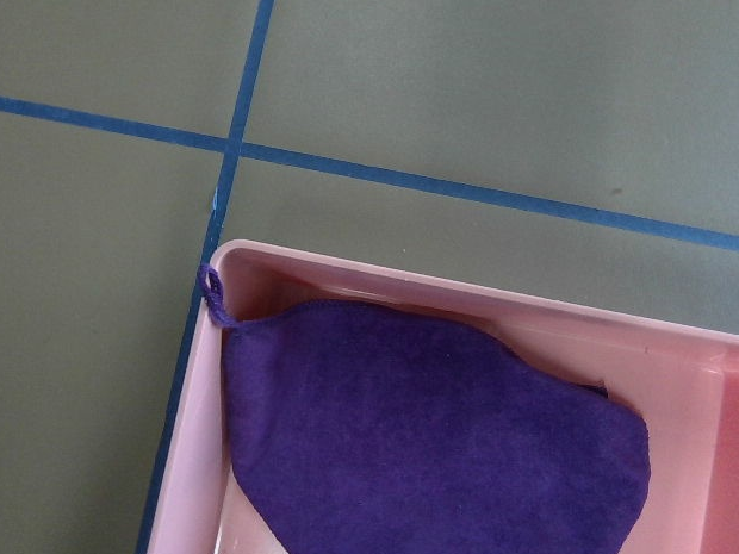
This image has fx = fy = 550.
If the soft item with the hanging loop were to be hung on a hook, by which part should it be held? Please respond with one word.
Loop

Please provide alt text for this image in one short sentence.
A purple cloth lies in a pink tray on a grey surface marked with blue lines.

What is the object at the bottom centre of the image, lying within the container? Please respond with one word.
Cloth

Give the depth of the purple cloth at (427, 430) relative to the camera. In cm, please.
35.5

